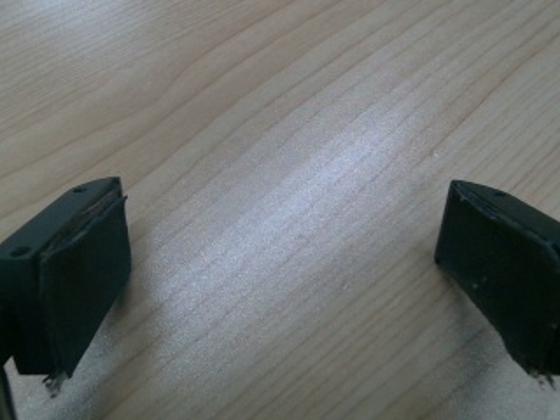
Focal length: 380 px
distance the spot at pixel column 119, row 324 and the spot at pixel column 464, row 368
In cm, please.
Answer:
8.6 centimeters
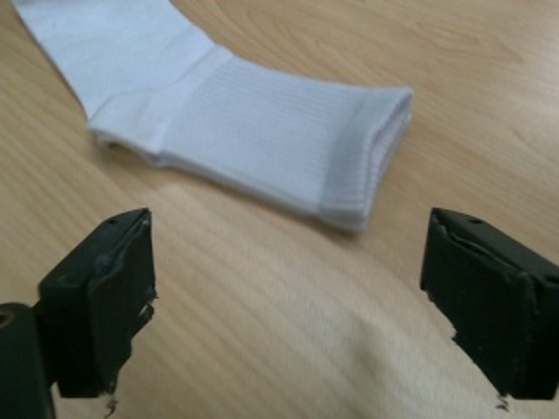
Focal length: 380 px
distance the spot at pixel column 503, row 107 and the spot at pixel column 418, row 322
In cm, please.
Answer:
12.4 centimeters
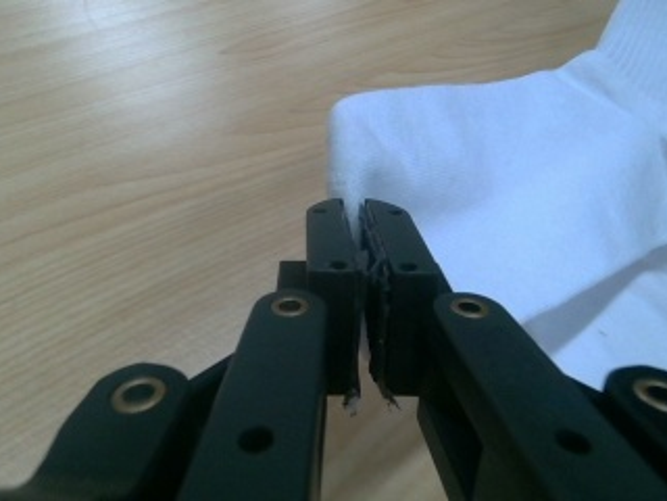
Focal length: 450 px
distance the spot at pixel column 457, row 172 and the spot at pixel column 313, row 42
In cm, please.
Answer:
13.6 centimeters
